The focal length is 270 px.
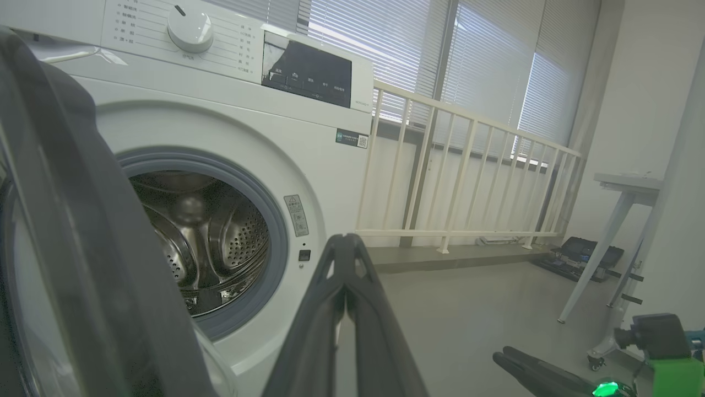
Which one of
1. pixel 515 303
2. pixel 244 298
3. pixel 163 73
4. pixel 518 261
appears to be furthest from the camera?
pixel 518 261

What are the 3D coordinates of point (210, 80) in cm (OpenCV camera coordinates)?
(-18.9, -14.8, 36.5)

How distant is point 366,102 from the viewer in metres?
0.481

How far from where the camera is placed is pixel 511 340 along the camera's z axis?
102.9 centimetres

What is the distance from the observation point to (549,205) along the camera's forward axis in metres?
2.098

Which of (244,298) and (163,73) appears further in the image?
(244,298)

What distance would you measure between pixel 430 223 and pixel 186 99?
1.489 meters

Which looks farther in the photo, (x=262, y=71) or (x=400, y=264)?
(x=400, y=264)

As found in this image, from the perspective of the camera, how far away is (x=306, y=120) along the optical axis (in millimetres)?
435

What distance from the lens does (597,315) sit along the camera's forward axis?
1.287 meters

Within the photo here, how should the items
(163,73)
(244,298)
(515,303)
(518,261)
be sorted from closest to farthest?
(163,73), (244,298), (515,303), (518,261)

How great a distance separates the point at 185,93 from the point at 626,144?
2932 mm

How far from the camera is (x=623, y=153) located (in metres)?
2.061

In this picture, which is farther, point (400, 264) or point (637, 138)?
point (637, 138)

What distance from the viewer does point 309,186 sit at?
465 millimetres

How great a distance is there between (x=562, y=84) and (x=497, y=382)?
246.2 cm

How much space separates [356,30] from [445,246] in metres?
1.323

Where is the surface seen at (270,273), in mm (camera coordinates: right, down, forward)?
(-142, 147, 483)

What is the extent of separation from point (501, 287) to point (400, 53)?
142.3 centimetres

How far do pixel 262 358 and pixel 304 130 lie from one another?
0.413 meters

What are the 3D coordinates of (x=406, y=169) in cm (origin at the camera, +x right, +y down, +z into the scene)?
(31.1, -12.0, 153.2)

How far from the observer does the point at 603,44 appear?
226.7 centimetres

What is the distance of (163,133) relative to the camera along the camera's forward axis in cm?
36.2
